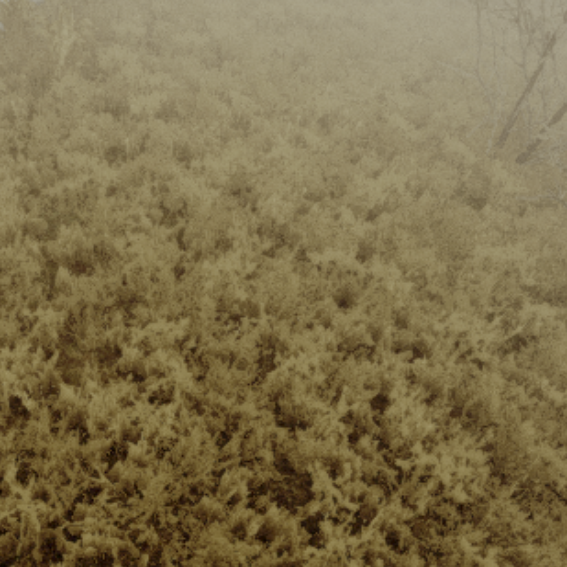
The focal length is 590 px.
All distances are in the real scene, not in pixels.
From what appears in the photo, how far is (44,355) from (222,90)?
4.82 meters

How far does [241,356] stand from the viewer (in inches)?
222

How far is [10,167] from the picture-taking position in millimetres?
6713

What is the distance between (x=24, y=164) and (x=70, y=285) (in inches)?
77.1

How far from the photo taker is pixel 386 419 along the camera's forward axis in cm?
560

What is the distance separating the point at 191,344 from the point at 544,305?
3952 millimetres

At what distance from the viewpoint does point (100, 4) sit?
9465 millimetres

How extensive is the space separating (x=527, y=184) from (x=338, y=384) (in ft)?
15.6

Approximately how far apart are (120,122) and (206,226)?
102 inches

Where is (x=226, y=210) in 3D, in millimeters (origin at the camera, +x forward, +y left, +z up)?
(7044, 717, 912)

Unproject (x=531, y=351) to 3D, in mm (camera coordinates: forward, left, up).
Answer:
(6589, -2598, -691)

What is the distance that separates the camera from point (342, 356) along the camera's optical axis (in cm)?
577

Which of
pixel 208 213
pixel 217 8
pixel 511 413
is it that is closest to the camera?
pixel 511 413

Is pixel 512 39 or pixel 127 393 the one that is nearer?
pixel 127 393

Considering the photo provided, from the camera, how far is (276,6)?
10955 millimetres

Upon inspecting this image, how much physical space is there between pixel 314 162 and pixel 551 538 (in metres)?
4.80

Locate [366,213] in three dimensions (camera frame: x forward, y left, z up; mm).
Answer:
(7540, -1013, 914)

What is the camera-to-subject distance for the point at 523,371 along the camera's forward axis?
6387 millimetres

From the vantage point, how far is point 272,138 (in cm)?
833

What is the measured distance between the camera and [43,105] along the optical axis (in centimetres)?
794

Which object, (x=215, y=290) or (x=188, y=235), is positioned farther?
(x=188, y=235)

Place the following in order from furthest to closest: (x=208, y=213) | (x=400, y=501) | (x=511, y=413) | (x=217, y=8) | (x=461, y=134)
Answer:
1. (x=217, y=8)
2. (x=461, y=134)
3. (x=208, y=213)
4. (x=511, y=413)
5. (x=400, y=501)

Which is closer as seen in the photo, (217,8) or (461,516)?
(461,516)
